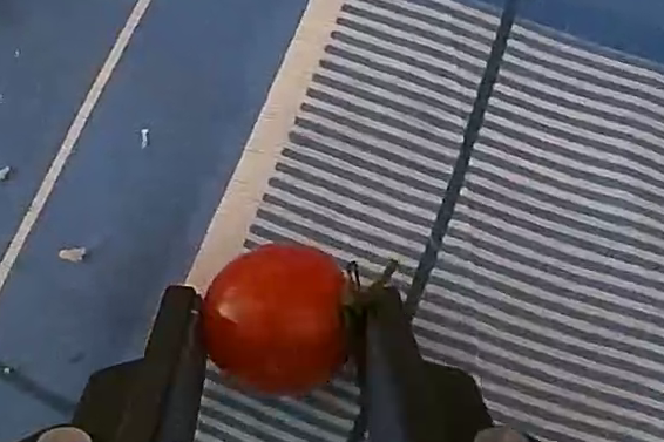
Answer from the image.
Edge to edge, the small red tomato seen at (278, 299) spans 0.022m.
